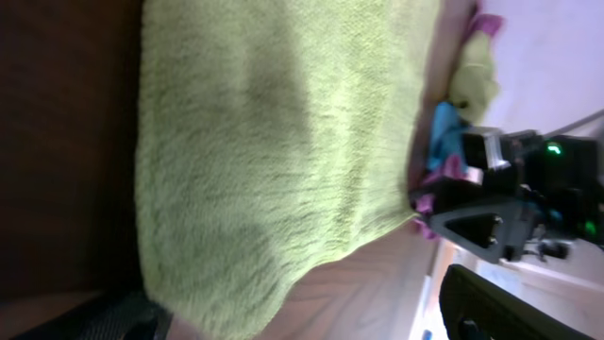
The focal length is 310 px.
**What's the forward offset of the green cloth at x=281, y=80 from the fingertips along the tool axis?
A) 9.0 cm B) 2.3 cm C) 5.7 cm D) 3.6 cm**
C

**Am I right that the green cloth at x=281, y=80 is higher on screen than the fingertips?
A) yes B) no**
A

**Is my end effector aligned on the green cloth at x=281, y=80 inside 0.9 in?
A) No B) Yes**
A

